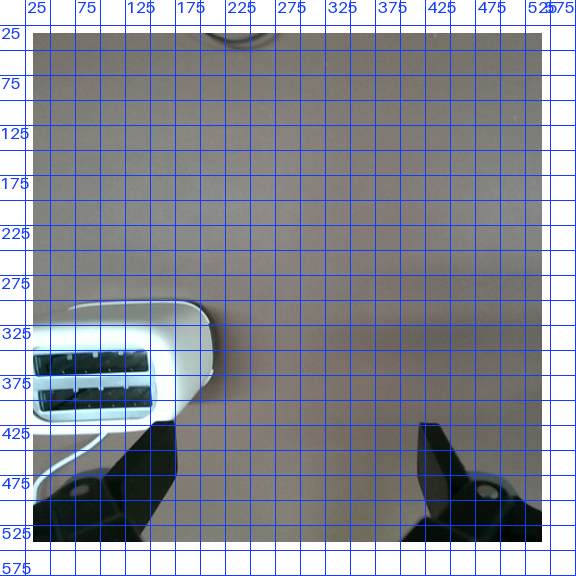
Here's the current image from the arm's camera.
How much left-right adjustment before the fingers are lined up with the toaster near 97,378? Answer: left: 251 mm
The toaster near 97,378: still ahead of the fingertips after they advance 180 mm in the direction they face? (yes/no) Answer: yes
